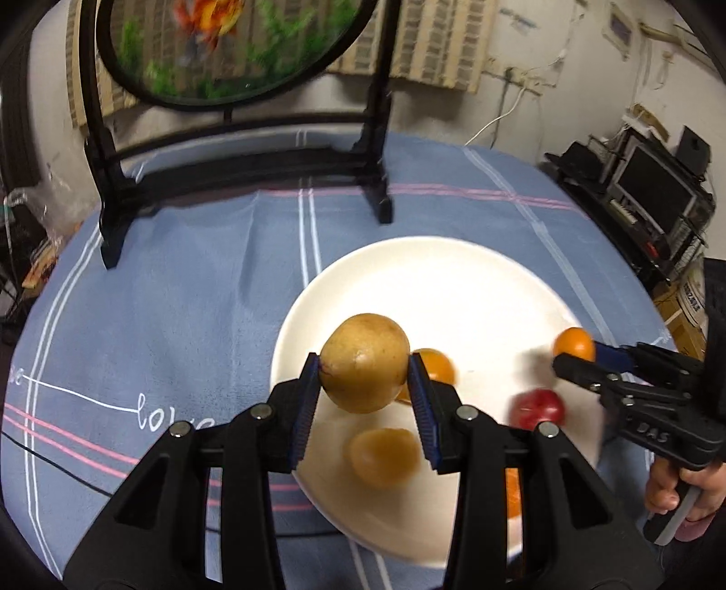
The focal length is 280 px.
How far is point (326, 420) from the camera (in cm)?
15.7
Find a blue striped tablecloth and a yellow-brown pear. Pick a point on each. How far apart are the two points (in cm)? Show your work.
Blue striped tablecloth: at (190, 290), depth ≈ 21.2 cm
Yellow-brown pear: at (365, 363), depth ≈ 11.1 cm
Difference in the image plane ≈ 15.5 cm
Depth difference = 21.2 - 11.1 = 10.1 cm
Total distance = sqrt(difference in the image plane^2 + depth difference^2) = sqrt(15.5^2 + 10.1^2) = 18.5 cm
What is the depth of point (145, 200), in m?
0.26
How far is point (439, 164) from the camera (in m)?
0.41
